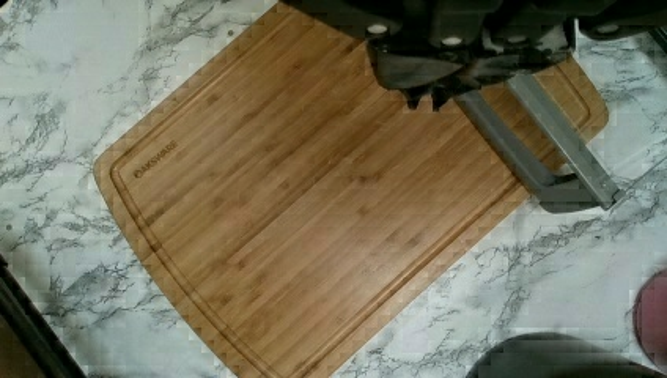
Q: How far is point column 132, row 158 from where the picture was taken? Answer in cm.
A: 46.4 cm
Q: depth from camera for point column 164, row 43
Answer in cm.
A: 47.6 cm
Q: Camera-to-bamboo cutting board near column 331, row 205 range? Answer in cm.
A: 44.4 cm
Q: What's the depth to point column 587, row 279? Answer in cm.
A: 43.4 cm
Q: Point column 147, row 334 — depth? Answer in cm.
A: 44.5 cm
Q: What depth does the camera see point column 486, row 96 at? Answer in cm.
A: 44.6 cm
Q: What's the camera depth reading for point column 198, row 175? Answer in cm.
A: 45.8 cm
